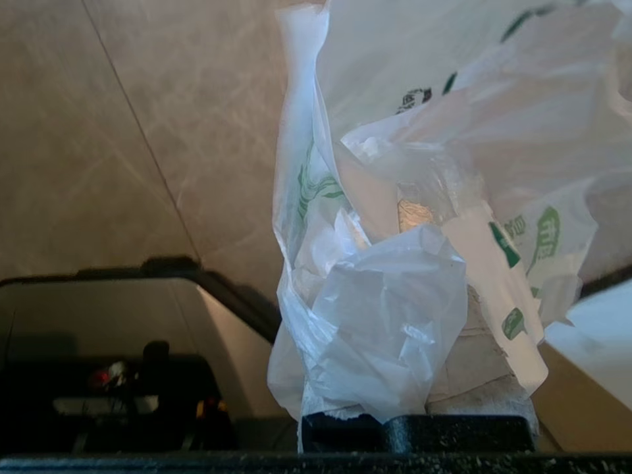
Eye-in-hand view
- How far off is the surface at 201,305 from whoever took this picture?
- Roughly 20.2 in.
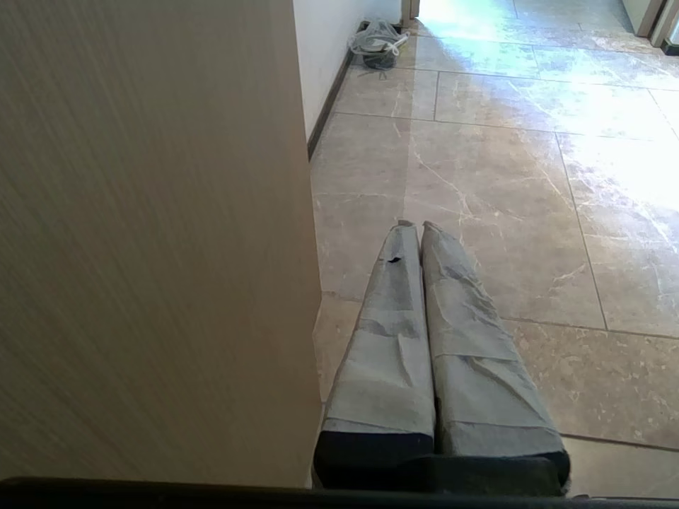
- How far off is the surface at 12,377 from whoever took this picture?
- Roughly 7.1 in.
